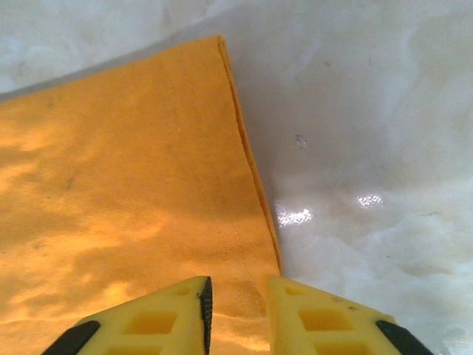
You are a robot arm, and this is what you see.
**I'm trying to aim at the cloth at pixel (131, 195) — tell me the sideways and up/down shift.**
4.7cm left; 1.0cm up

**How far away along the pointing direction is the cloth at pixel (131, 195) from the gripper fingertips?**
roughly 4.6cm

